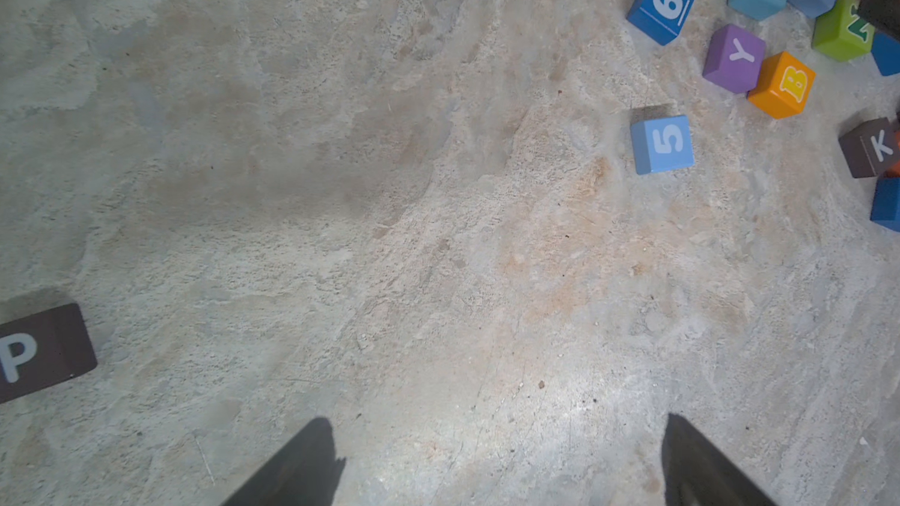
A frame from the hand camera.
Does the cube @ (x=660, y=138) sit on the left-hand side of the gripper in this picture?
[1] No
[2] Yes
1
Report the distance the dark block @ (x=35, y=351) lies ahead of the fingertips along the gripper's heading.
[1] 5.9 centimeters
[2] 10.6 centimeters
1
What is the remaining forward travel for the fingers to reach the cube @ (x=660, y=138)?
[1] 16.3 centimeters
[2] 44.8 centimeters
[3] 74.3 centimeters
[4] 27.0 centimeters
1
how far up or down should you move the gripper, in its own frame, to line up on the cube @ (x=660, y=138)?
up by 1.2 centimeters
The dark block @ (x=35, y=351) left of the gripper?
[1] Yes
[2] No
1
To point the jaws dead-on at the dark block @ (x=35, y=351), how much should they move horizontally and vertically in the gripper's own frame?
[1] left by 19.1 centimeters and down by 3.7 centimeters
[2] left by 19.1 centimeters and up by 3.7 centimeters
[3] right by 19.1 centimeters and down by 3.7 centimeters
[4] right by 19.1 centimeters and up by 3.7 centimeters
1
